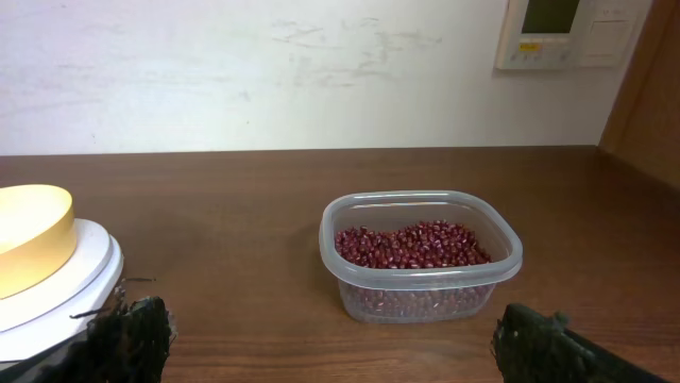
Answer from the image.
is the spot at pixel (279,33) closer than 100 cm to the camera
Yes.
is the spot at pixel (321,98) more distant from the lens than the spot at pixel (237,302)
Yes.
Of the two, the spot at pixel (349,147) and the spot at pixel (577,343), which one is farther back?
The more distant is the spot at pixel (349,147).
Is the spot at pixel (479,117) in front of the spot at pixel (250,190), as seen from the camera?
No.
